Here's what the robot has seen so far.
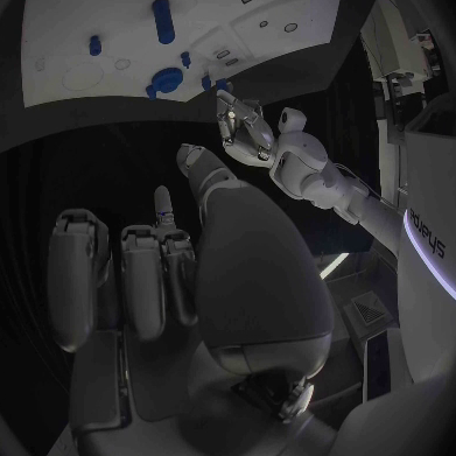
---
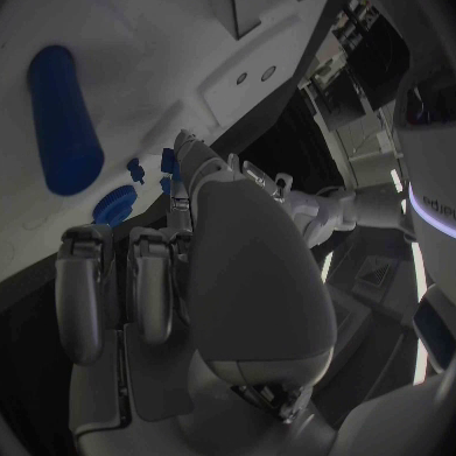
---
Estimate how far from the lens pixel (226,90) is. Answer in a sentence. Seen from the camera, pixel (226,90) lies at a depth of 13.4 centimetres.
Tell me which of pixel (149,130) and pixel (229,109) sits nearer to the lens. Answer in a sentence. Of pixel (149,130) and pixel (229,109), the camera is closer to pixel (149,130).
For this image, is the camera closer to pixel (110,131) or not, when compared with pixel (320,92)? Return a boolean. True
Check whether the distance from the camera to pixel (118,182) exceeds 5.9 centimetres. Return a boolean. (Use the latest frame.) True
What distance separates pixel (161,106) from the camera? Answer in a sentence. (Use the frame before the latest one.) The distance from the camera to pixel (161,106) is 36.5 centimetres.
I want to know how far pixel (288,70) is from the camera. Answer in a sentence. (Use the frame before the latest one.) The range from the camera to pixel (288,70) is 32.6 centimetres.
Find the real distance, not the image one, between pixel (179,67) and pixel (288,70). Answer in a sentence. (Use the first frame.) In the real scene, pixel (179,67) and pixel (288,70) are separated by 30.1 centimetres, point to point.
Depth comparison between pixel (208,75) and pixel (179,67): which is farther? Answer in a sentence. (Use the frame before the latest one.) Of pixel (208,75) and pixel (179,67), the one farther from the camera is pixel (208,75).
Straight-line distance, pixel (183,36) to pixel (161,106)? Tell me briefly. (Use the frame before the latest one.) Straight-line distance, pixel (183,36) to pixel (161,106): 26.8 centimetres.
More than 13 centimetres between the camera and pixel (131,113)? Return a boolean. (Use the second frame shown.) False
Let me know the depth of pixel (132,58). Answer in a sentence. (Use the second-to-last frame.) The range from the camera to pixel (132,58) is 14.0 centimetres.
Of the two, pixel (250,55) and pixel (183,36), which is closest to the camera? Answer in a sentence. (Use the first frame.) Depth-wise, of pixel (250,55) and pixel (183,36), the nearer is pixel (183,36).
